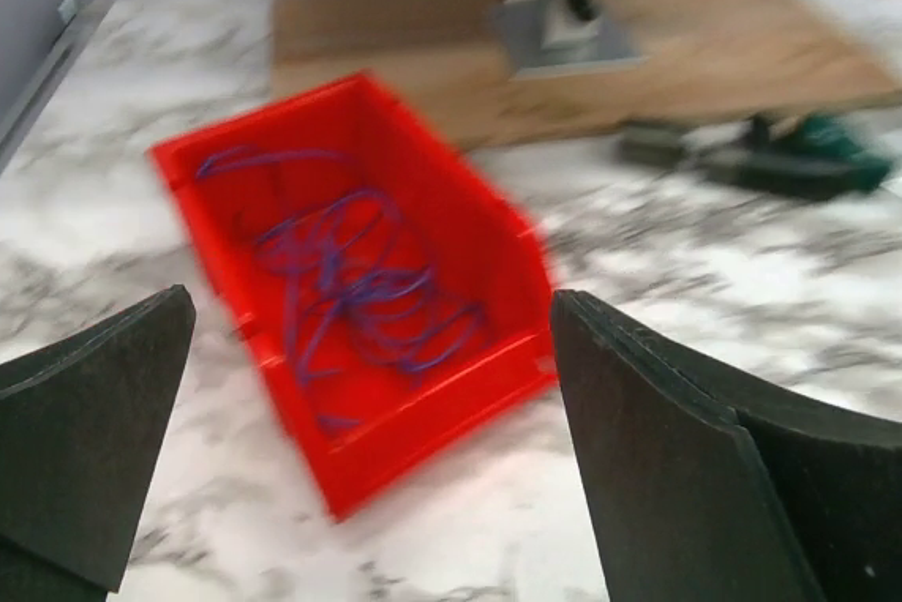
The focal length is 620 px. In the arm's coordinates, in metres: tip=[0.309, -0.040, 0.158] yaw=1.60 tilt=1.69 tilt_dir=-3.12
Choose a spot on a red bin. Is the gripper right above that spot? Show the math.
Red bin: at (270, 161)
Spot straight below the gripper: (391, 531)
Error right in the image: about -0.062 m
Error up in the image: about 0.163 m
Image right, in the arm's axes = (cos(yaw), sin(yaw)) = (cos(1.60), sin(1.60)) = (-0.029, 1.000)
Image up, in the arm's axes = (-sin(yaw), cos(yaw)) = (-1.000, -0.029)
Move = error right * image right + error up * image up = -0.062 * (-0.029, 1.000) + 0.163 * (-1.000, -0.029) = (-0.161, -0.067) m
Goal = tip + move = (0.309, -0.040) + (-0.161, -0.067) = (0.148, -0.107) m
Length of the move = sqrt((-0.161)^2 + (-0.067)^2) = 0.174 m
Lined up (within 0.02 m)? 0.174 >= 0.02, so no
